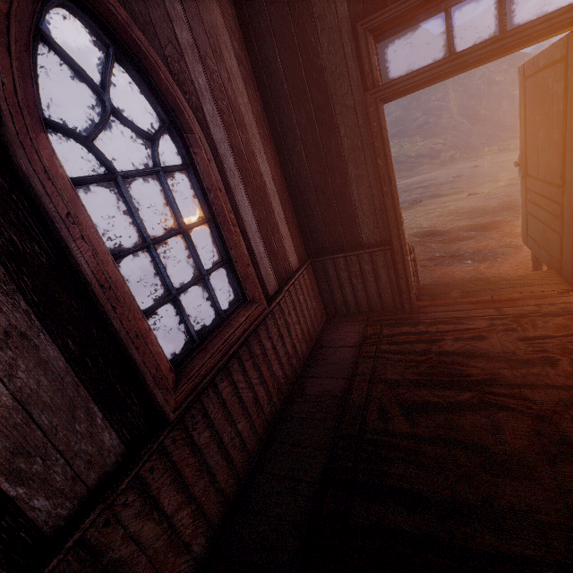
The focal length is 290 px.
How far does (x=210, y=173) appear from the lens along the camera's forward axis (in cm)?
203

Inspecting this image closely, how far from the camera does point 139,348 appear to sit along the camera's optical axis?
1.40m

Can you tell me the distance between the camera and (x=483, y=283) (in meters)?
3.36

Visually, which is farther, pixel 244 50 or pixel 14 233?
pixel 244 50

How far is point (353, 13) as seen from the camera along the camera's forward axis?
244 centimetres

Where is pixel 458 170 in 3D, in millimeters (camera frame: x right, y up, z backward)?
(10903, 7335, -18125)

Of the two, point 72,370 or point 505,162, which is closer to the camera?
point 72,370

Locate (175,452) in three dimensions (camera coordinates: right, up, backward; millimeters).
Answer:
(-605, -901, -1555)

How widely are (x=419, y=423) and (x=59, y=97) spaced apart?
351ft

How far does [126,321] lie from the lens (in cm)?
136

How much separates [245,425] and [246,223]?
1.62 meters

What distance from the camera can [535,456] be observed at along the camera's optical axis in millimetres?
1595

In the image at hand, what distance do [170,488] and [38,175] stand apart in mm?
1585

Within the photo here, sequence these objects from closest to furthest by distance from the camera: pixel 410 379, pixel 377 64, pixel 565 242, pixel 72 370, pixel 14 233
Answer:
pixel 14 233, pixel 72 370, pixel 410 379, pixel 377 64, pixel 565 242

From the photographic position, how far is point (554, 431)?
168cm

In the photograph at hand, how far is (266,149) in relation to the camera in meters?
2.98

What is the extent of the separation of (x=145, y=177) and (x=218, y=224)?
103ft

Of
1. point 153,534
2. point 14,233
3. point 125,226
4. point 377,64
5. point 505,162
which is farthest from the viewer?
point 125,226

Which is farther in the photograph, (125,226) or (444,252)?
(125,226)

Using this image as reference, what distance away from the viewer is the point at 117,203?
27.0 meters

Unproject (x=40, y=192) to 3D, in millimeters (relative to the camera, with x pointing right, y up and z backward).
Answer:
(-957, 364, -1115)

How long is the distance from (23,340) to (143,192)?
1210 inches

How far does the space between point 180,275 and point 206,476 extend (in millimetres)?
4100
